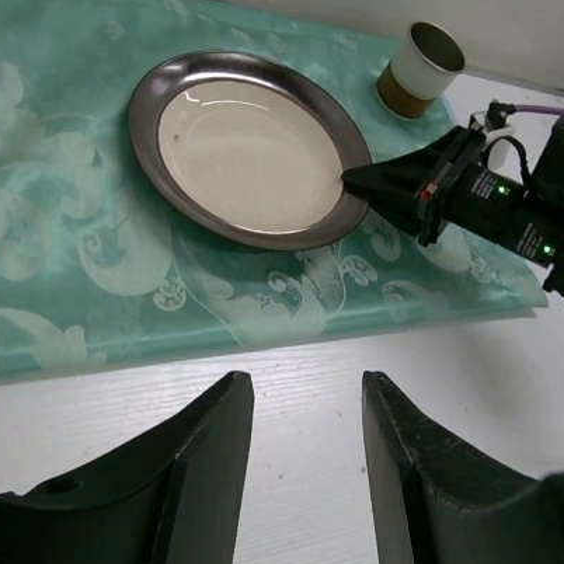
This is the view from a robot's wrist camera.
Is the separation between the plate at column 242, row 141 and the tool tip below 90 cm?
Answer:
Yes
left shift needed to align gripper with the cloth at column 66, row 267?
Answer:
Yes
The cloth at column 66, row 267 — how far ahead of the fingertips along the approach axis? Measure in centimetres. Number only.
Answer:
19.5
